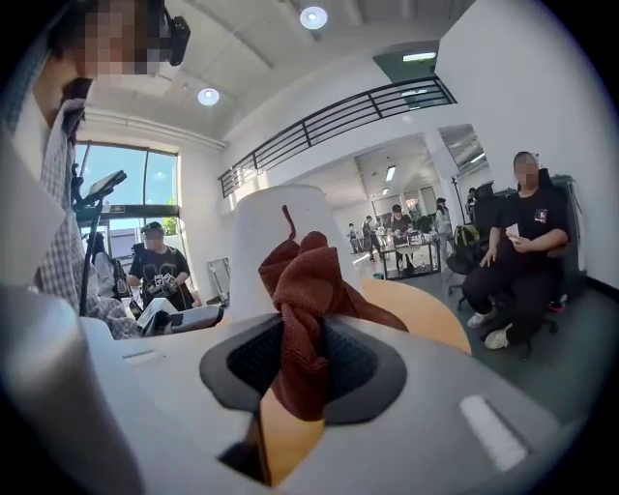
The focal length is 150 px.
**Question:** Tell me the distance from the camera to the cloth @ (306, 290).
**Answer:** ~0.10 m

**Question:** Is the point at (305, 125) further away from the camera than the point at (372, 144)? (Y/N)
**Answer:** Y

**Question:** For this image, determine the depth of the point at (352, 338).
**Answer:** ~0.07 m

